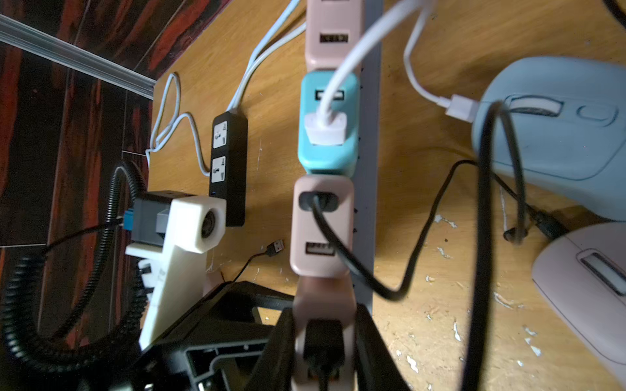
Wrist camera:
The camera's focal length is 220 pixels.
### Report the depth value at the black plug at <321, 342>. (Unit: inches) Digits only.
2.6

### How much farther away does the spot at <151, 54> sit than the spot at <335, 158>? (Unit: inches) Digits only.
18.4

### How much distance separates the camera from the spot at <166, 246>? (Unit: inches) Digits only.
5.1

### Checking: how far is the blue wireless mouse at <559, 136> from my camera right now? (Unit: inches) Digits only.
4.5

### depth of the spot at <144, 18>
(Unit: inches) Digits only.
18.2

